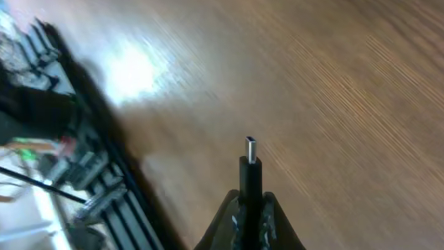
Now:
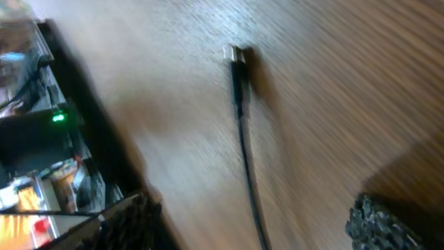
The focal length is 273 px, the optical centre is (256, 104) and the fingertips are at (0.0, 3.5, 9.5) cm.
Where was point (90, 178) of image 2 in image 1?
[92, 153]
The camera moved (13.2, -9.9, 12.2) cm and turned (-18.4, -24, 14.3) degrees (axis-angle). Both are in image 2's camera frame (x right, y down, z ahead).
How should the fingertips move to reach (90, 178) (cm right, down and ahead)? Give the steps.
Match in image 1: (92, 153)
Lens distortion: small
With the camera's turn undone = (92, 153) rotated by (18.4, 24, -14.3) degrees = (228, 84)
Shift in x = 228 - 90 = 138 px
Pixels from centre = 228 - 256 = -28 px
Depth = (focal length · move right - pixels from centre · move ahead) / shift = (273 · 13.2 - (-28) · 12.2) / 138 = (3603.6 - (-341.6)) / 138 = 3945.2 / 138 = 28.6 cm
Right of the camera ≈ -17.7 cm
Down from the camera ≈ 7.8 cm
From the fingertips = (right, down, depth) - fingertips = (-17.7, 7.8, 28.6) - (0.0, 3.5, 9.5) = (-17.7, 4.3, 19.1) cm
Between the fingers? no
